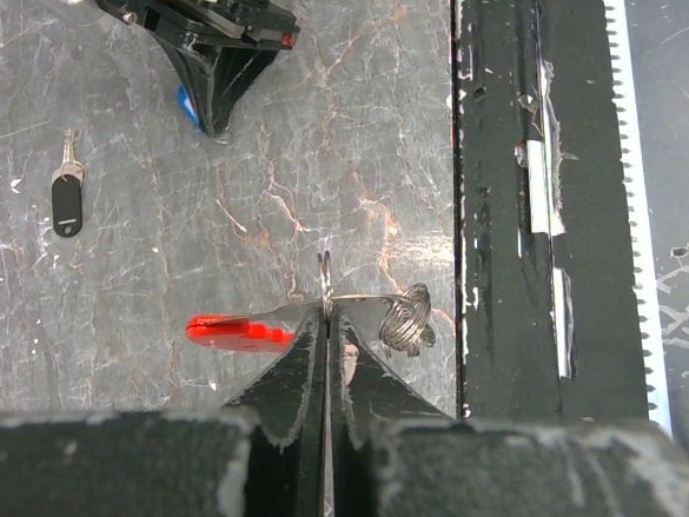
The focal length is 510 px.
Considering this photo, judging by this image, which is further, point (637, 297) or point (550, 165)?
point (550, 165)

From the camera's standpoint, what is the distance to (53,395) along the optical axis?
0.341 m

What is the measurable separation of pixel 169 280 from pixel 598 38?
0.366 meters

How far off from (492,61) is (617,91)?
92mm

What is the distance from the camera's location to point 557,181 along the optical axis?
1.173 feet

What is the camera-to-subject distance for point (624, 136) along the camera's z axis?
0.364 m

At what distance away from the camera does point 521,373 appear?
32.9 centimetres

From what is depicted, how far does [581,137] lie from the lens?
365mm

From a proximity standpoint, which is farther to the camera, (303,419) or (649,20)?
(649,20)

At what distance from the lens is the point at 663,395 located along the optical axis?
12.65 inches

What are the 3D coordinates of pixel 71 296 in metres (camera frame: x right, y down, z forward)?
(-0.195, 0.027, 0.357)

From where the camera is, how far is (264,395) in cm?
8.6

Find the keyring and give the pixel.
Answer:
[326, 279]

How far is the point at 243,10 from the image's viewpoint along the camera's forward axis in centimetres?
25.6

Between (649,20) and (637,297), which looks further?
(649,20)

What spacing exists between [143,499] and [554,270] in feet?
1.140

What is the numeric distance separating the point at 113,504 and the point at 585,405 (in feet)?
1.125

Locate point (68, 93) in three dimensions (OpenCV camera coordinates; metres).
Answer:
(-0.219, -0.131, 0.397)
